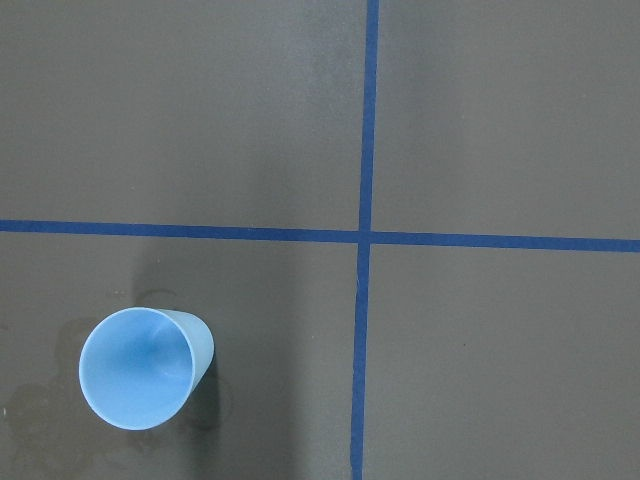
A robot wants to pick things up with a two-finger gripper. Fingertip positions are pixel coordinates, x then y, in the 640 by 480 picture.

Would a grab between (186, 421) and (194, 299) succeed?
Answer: Yes

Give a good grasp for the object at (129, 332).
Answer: [[122, 302], [179, 420]]

